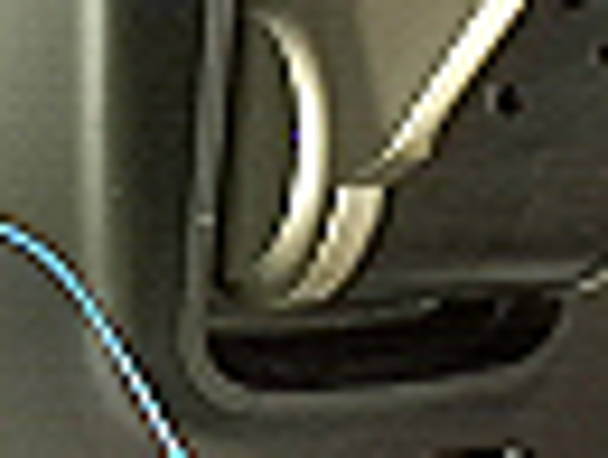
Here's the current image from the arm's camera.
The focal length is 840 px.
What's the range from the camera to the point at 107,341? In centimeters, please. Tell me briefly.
The range from the camera to the point at 107,341 is 34 centimeters.

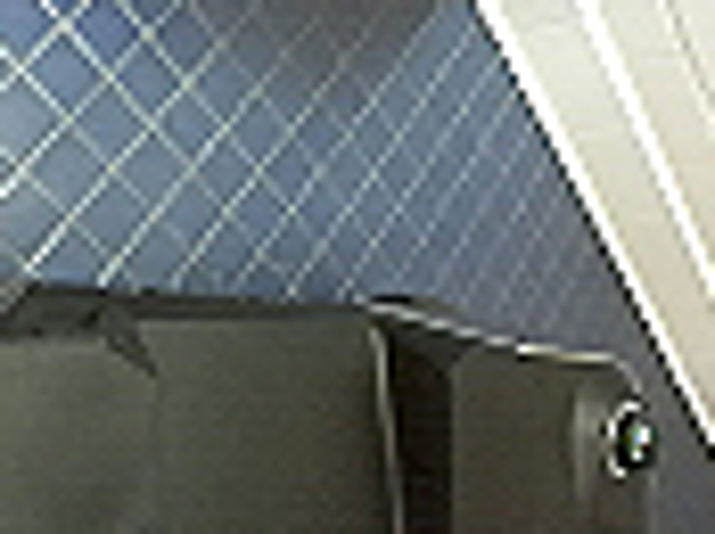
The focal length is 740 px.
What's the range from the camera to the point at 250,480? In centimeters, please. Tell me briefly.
The range from the camera to the point at 250,480 is 38 centimeters.

